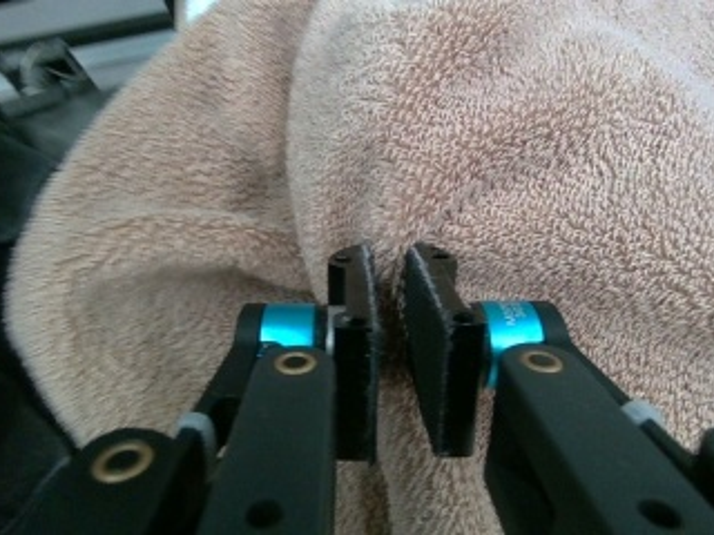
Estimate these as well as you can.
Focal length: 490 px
The estimated depth of the towel located at 536,146 from the camera is thirteen centimetres.
The depth at point 273,317 is nine centimetres.
In the depth comparison of point 304,357 and point 480,241, the closer one is point 304,357.
Looking through the camera, point 384,174 is about thirteen centimetres away.
From the towel located at 536,146 to point 480,241 it is three centimetres.
When point 516,471 and point 516,255 are compared by distance to the camera, the closer is point 516,471.
Point 681,228 has a depth from the camera of twelve centimetres.
